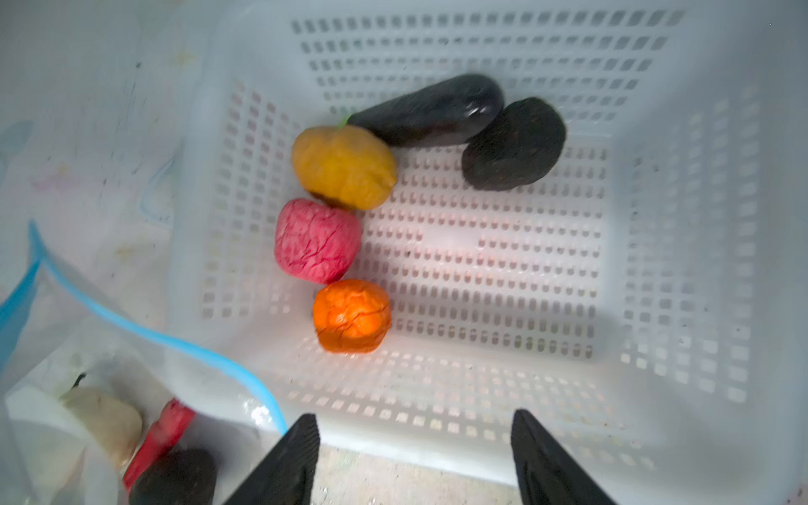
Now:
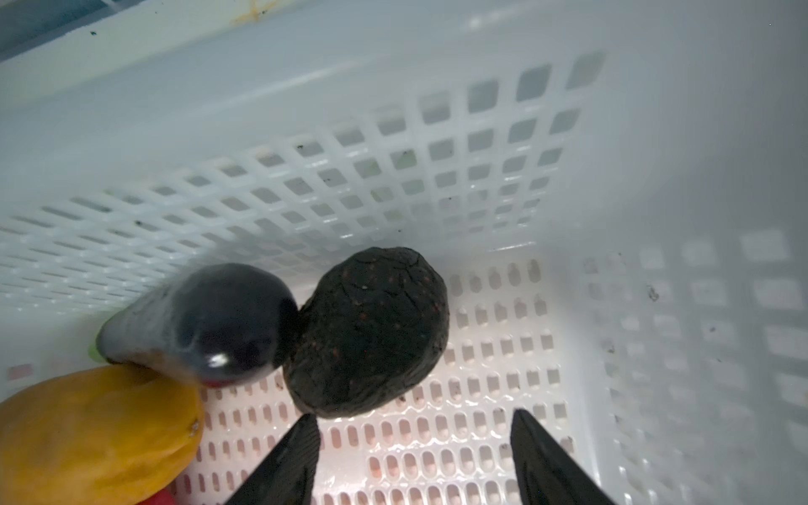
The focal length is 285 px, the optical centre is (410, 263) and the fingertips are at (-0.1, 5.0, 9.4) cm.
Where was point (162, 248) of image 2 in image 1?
[422, 63]
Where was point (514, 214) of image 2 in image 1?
[608, 107]
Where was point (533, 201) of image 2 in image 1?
[623, 98]
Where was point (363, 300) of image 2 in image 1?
[535, 113]
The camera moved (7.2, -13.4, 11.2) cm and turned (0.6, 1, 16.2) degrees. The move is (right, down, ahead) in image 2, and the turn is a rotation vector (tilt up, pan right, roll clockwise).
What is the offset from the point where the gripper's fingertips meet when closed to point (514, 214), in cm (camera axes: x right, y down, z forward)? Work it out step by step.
Same point in image 1: (608, 107)
Lens distortion: small, but non-square pixels can throw off triangulation
Estimated depth ~ 11.9 cm
Right of the camera ~ 4.3 cm
Down from the camera ~ -1.9 cm
Offset = (right, down, depth) - fingertips = (4.3, -1.9, 11.9) - (-0.1, 5.0, 9.4) = (4.4, -6.9, 2.5) cm
Between the fingers? no
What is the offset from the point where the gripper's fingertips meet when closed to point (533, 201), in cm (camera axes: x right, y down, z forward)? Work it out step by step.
Same point in image 1: (623, 98)
Lens distortion: small, but non-square pixels can throw off triangulation
Estimated depth ~ 10.9 cm
Right of the camera ~ 4.7 cm
Down from the camera ~ -2.2 cm
Offset = (right, down, depth) - fingertips = (4.7, -2.2, 10.9) - (-0.1, 5.0, 9.4) = (4.8, -7.2, 1.5) cm
Between the fingers? no
